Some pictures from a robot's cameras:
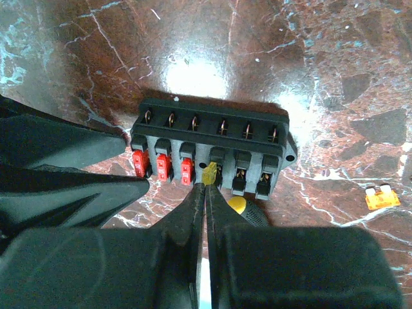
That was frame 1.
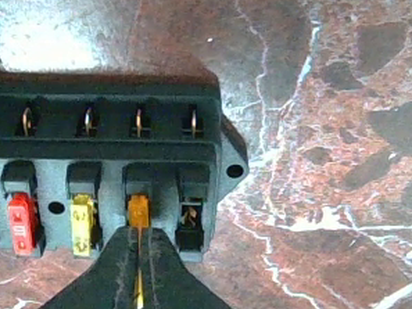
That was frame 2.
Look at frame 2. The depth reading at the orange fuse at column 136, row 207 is 14.2 centimetres.
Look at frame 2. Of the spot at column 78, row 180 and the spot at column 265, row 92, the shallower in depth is the spot at column 78, row 180.
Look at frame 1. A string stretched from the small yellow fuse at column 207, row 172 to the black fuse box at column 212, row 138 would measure 2.0 centimetres.
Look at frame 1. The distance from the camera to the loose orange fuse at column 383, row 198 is 17.1 centimetres.
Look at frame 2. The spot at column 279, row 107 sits 16.7 centimetres from the camera.
